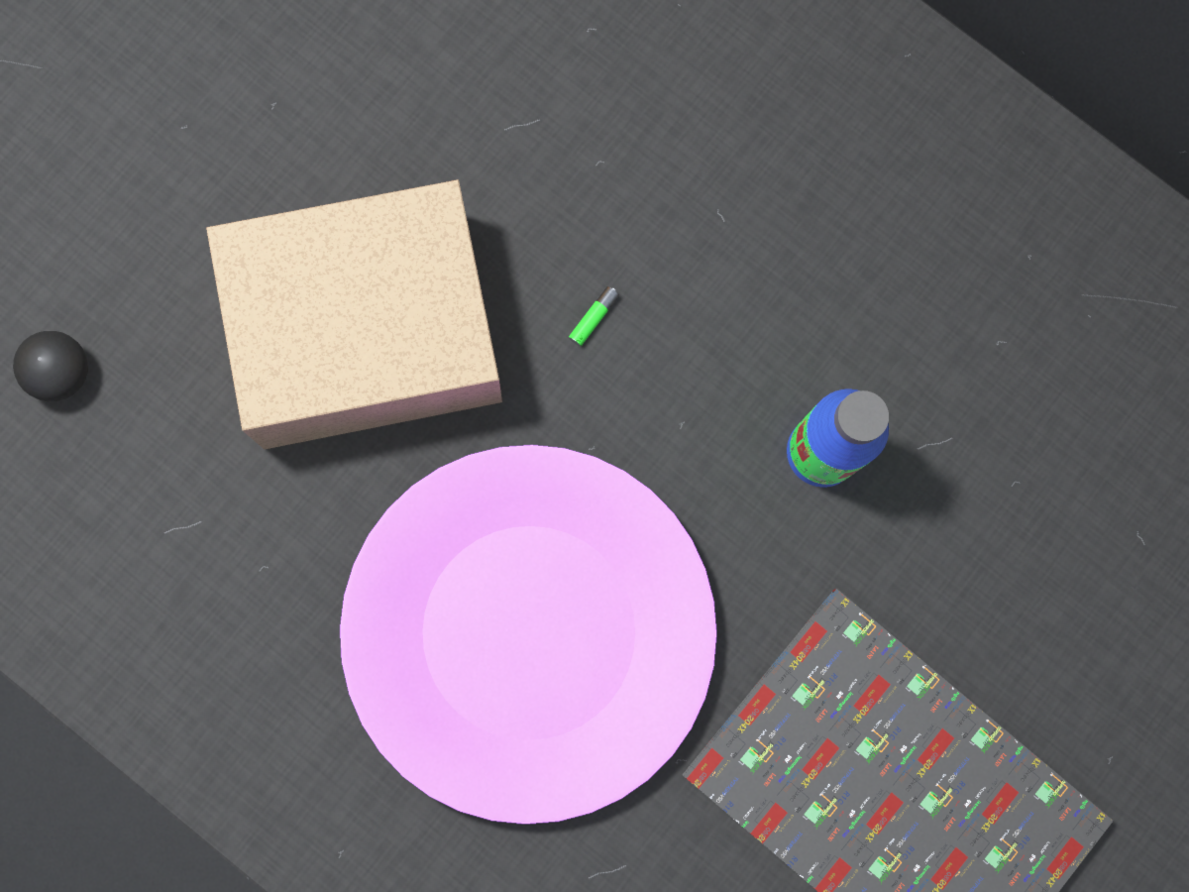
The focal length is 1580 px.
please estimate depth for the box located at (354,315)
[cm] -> 99.1 cm
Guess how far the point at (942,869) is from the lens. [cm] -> 101.5 cm
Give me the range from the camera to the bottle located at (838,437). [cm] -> 94.7 cm
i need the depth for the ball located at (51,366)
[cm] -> 101.4 cm
